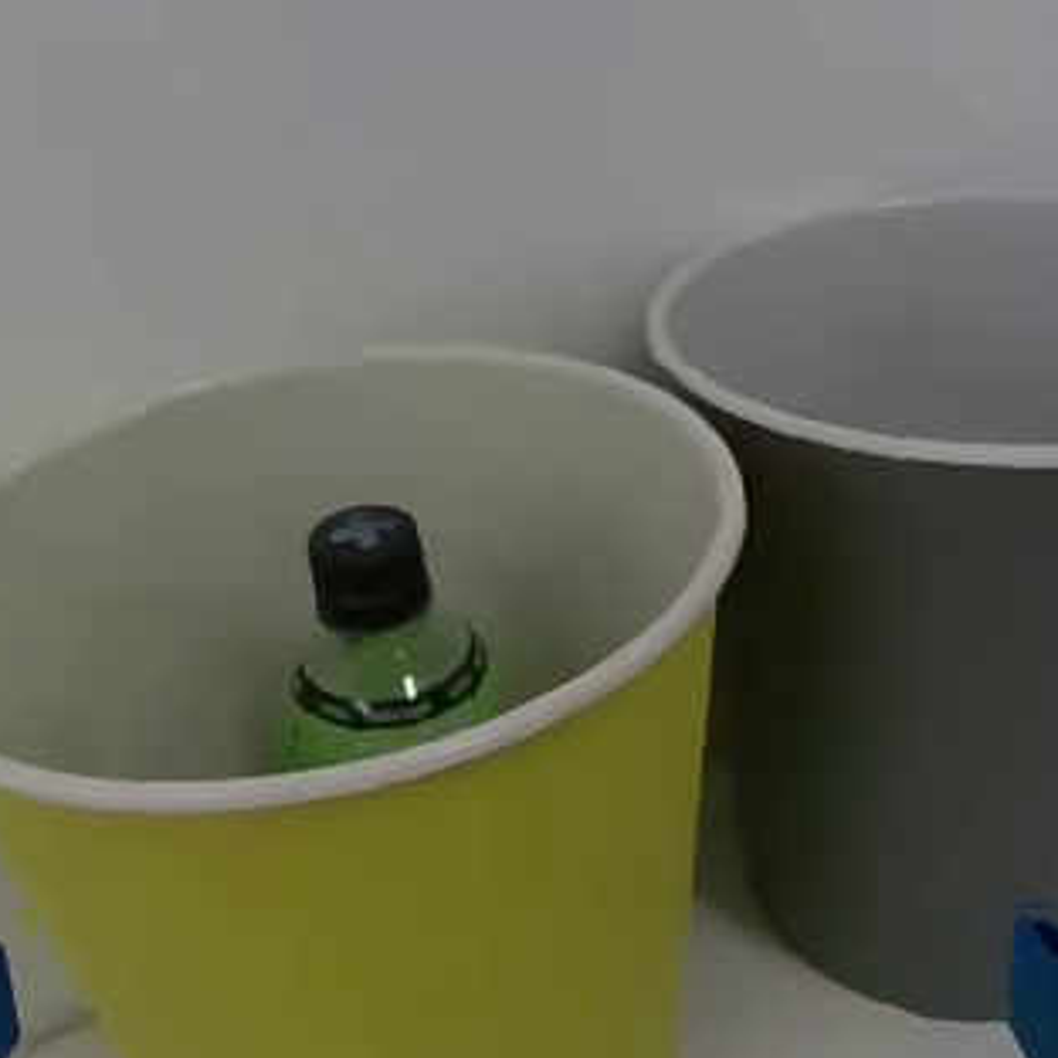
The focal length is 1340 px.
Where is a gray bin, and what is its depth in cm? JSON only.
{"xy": [1015, 551], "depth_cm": 33.0}
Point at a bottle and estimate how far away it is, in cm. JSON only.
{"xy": [381, 662], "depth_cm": 36.2}
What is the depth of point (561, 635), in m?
0.415
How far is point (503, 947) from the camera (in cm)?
29.1
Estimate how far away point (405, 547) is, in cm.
35.5
